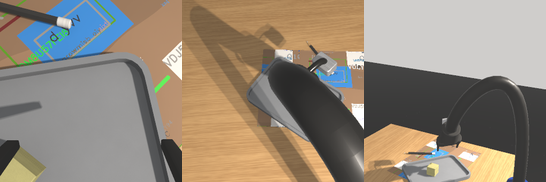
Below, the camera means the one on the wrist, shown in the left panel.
to point at the block at 19,174 how must the gripper move in left right and up down
Use centimeters.
left 5.8 / down 4.6

If we only count the gripper's forward direction, how far is the block at 19,174 from the fingertips? Use centimeters. Digits only.
2.7

